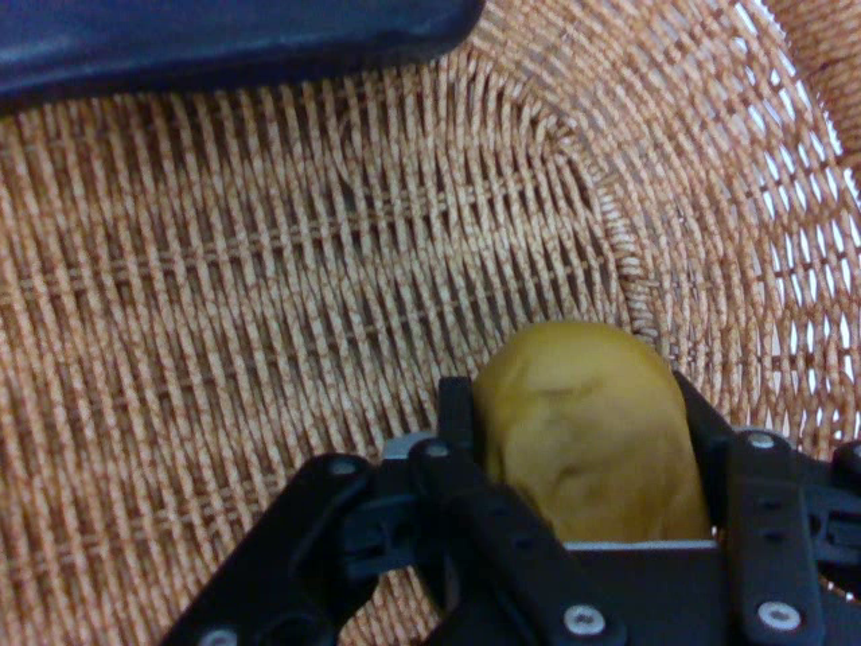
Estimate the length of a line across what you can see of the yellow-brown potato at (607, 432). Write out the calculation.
Physical size ≈ 4.0 cm
Edges: (485, 452), (686, 420)
Size in pixels = √((686 - 485)² + (452 - 420)²) = 204 px
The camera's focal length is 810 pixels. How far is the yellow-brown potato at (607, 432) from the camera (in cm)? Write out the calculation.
Distance = focal length × physical size / size in pixels = 810 × 4.0 / 204 = 15.9 cm
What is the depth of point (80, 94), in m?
0.17
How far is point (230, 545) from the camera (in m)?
0.19
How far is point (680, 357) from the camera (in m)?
0.23
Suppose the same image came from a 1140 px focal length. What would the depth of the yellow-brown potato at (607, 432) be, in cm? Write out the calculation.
Distance = focal length × physical size / size in pixels = 1140 × 4.0 / 204 = 22.4 cm
